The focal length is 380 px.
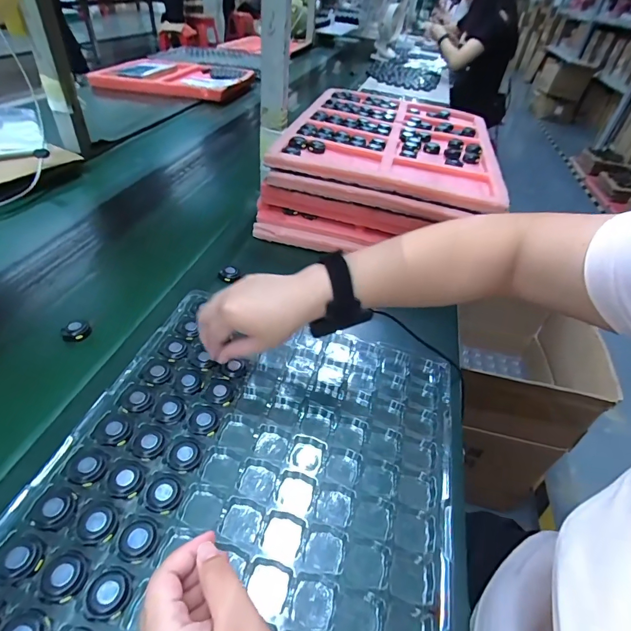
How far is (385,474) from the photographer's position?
0.383 m

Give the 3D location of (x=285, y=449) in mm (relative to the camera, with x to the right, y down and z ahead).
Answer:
(-30, 136, 389)

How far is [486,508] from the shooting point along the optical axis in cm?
113.5

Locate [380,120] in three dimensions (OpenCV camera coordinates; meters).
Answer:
(0.138, -0.417, 0.822)

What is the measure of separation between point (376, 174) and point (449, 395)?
1.128 ft

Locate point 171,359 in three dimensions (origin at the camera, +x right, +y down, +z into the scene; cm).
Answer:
(-16.4, 5.0, 43.8)

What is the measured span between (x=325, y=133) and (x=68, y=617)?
2.380 ft

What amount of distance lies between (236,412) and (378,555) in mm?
184

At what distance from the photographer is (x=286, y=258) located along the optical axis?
2.164 ft

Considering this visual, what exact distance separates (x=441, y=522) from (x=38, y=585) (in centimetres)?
31.8

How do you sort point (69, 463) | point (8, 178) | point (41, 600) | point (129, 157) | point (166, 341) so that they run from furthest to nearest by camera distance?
point (129, 157)
point (8, 178)
point (166, 341)
point (69, 463)
point (41, 600)

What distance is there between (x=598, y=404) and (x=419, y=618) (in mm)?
663

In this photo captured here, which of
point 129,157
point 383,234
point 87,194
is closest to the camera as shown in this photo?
point 383,234

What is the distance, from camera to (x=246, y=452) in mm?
374

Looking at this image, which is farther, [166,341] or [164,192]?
[164,192]

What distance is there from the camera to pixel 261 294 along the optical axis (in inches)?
14.64

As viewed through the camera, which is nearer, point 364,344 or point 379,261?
point 379,261

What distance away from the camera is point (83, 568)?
286 millimetres

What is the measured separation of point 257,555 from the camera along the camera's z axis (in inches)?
12.04

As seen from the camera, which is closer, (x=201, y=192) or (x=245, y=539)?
(x=245, y=539)

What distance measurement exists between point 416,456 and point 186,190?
74.4 cm

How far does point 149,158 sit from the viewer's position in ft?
3.456

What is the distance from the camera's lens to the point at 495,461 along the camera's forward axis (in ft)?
3.172
